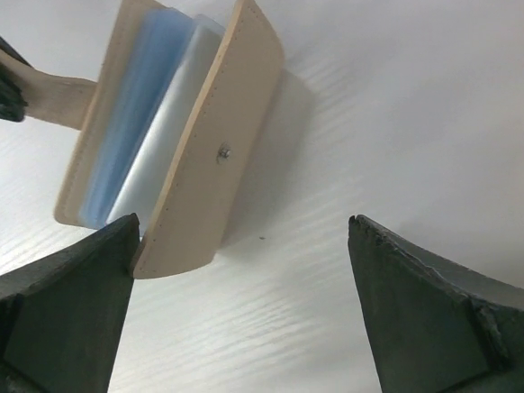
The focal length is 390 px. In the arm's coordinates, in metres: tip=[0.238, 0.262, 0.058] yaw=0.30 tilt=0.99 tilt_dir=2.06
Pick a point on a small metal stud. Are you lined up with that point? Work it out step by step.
Small metal stud: at (224, 150)
Where the gripper would land, going straight down: (271, 218)
Error right in the picture ~ -0.010 m
Error up in the picture ~ 0.028 m
Picture right, in the arm's axes = (cos(yaw), sin(yaw)) = (cos(0.30), sin(0.30)) = (0.955, 0.296)
Picture up, in the arm's axes = (-sin(yaw), cos(yaw)) = (-0.296, 0.955)
Move = error right * picture right + error up * picture up = -0.010 * (0.955, 0.296) + 0.028 * (-0.296, 0.955) = (-0.018, 0.024) m
New position = tip + move = (0.238, 0.262) + (-0.018, 0.024) = (0.220, 0.286) m
Distance to move = sqrt((-0.018)**2 + 0.024**2) = 0.030 m
Lined up (within 0.02 m)? 0.030 >= 0.02, so no
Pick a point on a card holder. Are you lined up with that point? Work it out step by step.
Card holder: at (183, 163)
Where the gripper would land, going straight down: (271, 218)
Error right in the picture ~ -0.017 m
Error up in the picture ~ 0.021 m
Picture right, in the arm's axes = (cos(yaw), sin(yaw)) = (cos(0.30), sin(0.30)) = (0.955, 0.296)
Picture up, in the arm's axes = (-sin(yaw), cos(yaw)) = (-0.296, 0.955)
Move = error right * picture right + error up * picture up = -0.017 * (0.955, 0.296) + 0.021 * (-0.296, 0.955) = (-0.022, 0.015) m
New position = tip + move = (0.238, 0.262) + (-0.022, 0.015) = (0.216, 0.277) m
Distance to move = sqrt((-0.022)**2 + 0.015**2) = 0.027 m
Lined up (within 0.02 m)? 0.027 >= 0.02, so no
